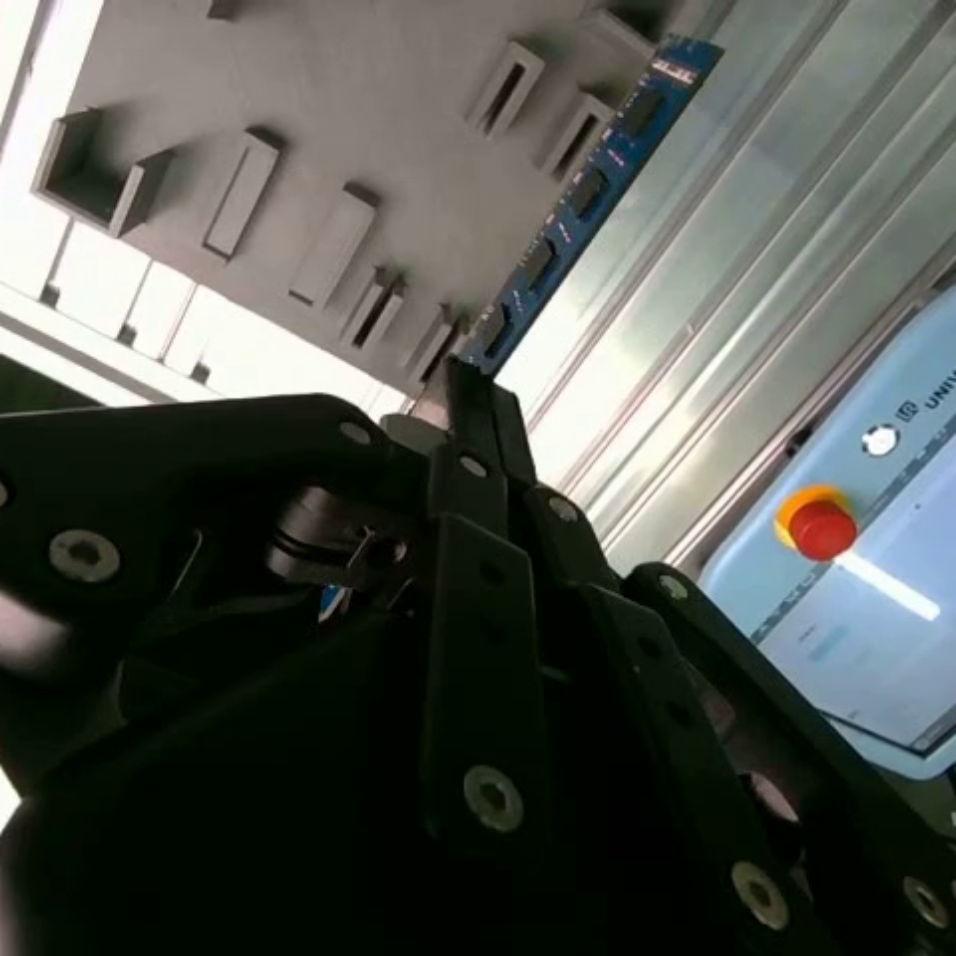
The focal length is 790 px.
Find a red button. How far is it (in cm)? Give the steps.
Pixel: (821, 528)
Edge pixels: (800, 508), (843, 552)
Apparent size = sqrt((843 - 800)^2 + (552 - 508)^2) = 62 px
True size ≈ 2.9 cm
Depth = focal length * true size / apparent size = 790 * 2.9 / 62 = 37.0 cm
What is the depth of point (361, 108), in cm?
33.4
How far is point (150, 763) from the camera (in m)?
0.061
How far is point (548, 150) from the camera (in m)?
0.340
